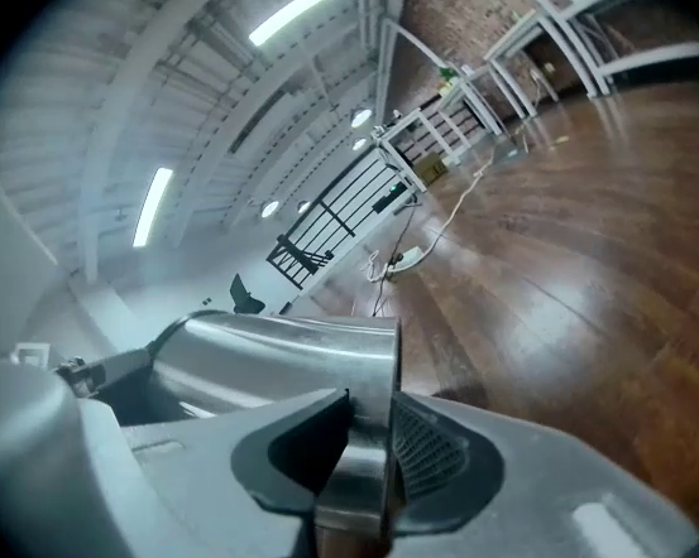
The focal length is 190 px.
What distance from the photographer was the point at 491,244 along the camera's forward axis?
0.412 meters

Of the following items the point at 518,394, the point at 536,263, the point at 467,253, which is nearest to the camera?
the point at 518,394

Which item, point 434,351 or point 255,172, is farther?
point 255,172

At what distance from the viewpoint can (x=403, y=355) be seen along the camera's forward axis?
382 mm

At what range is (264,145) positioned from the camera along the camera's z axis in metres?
3.741

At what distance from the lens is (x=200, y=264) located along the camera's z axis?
11.647 ft

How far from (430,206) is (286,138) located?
4403mm

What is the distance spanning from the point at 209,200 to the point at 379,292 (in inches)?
182.59

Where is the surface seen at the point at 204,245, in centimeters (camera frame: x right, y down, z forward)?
(-332.2, -80.7, 387.6)

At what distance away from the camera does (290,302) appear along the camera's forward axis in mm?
4921

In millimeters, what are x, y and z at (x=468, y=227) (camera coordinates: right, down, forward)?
(399, -183, 569)

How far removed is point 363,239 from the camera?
2902 mm

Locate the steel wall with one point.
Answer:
[286,347]

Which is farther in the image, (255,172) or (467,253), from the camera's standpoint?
(255,172)

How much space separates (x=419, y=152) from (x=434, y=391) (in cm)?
320.9

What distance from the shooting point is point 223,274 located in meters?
3.876

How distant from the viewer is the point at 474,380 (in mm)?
218

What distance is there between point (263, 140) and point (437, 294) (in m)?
4.111
